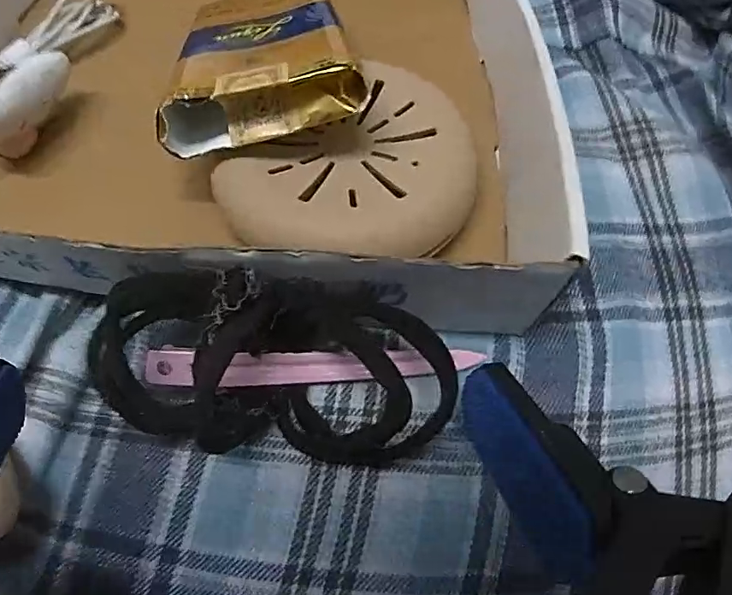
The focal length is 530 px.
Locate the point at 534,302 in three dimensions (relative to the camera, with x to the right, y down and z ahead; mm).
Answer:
(41, 2, 123)

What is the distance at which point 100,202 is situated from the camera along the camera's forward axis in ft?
0.512

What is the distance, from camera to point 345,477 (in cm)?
12.5

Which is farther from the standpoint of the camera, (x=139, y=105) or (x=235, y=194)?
(x=139, y=105)

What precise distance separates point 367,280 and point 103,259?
0.060 m

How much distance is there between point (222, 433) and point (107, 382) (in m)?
0.029

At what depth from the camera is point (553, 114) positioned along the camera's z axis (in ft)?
0.412

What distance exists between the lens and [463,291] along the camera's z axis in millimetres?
117

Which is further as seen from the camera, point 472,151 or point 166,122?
point 472,151

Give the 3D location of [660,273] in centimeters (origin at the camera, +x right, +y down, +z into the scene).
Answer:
(9.8, -0.4, 15.3)

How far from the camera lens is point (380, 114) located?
15.6 cm

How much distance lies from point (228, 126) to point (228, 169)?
13 millimetres

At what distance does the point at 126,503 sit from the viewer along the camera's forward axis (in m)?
0.117

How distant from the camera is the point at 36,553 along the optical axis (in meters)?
0.107

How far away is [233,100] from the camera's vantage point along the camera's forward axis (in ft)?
0.423

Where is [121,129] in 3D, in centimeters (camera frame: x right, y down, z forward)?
(-8.9, -6.1, 17.0)

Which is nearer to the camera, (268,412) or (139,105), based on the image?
(268,412)

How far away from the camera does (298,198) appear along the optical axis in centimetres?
13.8

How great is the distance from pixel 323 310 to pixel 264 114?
0.189 feet

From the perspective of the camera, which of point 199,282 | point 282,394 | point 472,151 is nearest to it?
point 199,282

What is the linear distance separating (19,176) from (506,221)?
171 mm

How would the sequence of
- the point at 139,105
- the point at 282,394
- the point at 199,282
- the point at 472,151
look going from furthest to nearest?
the point at 139,105
the point at 472,151
the point at 282,394
the point at 199,282

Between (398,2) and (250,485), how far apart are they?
0.659 feet
